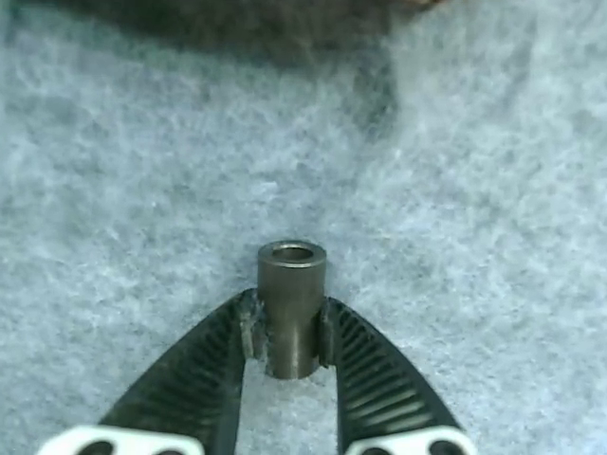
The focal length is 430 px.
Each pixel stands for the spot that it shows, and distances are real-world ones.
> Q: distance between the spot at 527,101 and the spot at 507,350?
7.0 centimetres
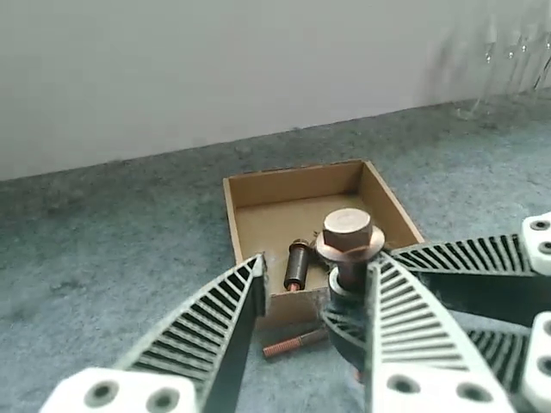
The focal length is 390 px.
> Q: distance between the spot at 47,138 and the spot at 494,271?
48.5 centimetres
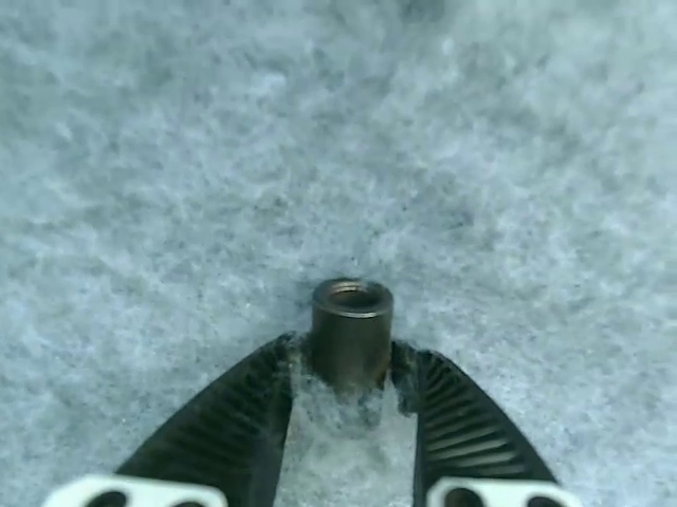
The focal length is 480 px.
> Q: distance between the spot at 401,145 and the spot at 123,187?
5.9 centimetres
